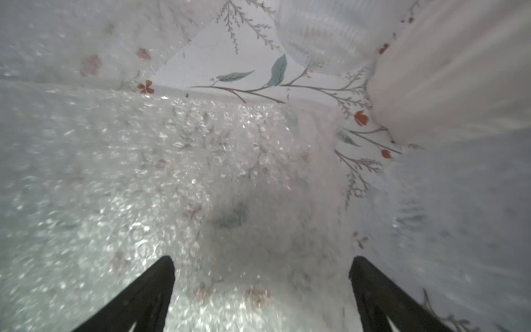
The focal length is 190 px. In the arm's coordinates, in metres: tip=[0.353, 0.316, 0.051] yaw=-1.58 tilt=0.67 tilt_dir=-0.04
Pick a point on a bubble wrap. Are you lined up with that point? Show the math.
Bubble wrap: at (135, 178)
Spot straight below the gripper: (263, 252)
Offset right in the picture ≈ -0.090 m
Offset up in the picture ≈ 0.047 m
Picture right, in the arm's axes = (cos(yaw), sin(yaw)) = (cos(-1.58), sin(-1.58)) = (-0.009, -1.000)
Picture up, in the arm's axes = (-sin(yaw), cos(yaw)) = (1.000, -0.009)
Move = offset right × picture right + offset up × picture up = -0.090 × (-0.009, -1.000) + 0.047 × (1.000, -0.009) = (0.048, 0.090) m
Goal = tip + move = (0.353, 0.316) + (0.048, 0.090) = (0.401, 0.406) m
Length of the move = √(0.048² + 0.090²) = 0.102 m
Lined up (within 0.02 m)? 0.102 ≥ 0.02, so no
